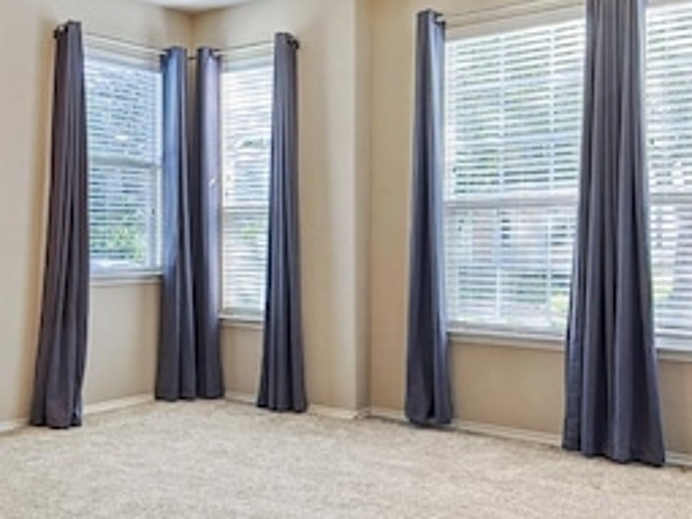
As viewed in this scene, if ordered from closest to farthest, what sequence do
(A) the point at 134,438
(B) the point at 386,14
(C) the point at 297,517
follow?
(C) the point at 297,517
(A) the point at 134,438
(B) the point at 386,14

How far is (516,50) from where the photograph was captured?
520cm

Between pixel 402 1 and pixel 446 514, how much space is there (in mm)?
3156

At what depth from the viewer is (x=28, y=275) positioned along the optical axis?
16.1 ft

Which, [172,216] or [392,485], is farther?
[172,216]

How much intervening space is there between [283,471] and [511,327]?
5.46ft

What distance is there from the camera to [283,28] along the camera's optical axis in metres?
5.80

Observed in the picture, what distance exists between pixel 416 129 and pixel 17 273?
7.90 ft

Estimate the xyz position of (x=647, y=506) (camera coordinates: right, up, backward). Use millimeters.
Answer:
(1175, -997, -3968)

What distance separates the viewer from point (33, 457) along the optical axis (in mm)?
4215

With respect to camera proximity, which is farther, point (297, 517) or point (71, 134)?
point (71, 134)

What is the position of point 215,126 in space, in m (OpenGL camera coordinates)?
(-0.88, 0.89, -6.00)

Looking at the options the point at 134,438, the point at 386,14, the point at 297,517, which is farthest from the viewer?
the point at 386,14

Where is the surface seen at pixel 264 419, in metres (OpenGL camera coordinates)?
(-0.50, -0.95, -5.36)

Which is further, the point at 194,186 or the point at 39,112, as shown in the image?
the point at 194,186

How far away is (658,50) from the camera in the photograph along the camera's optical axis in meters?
4.76

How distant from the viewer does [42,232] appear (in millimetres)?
4989

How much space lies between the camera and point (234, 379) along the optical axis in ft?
19.8

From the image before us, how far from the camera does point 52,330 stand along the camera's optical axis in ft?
16.1

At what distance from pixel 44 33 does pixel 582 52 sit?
9.58 ft

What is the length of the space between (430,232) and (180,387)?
74.0 inches

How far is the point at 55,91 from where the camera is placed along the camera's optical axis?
5005 mm

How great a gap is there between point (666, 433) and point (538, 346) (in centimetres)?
74
